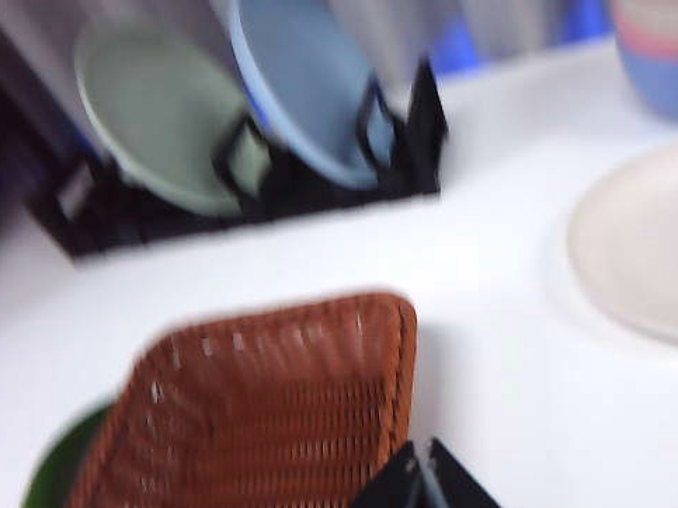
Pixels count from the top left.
To put the cucumber dead centre, is aiming the camera a bit more to the left the correct fix?
Answer: Yes
Should the camera pan right to bring the cucumber to the centre of the shot?
Answer: No
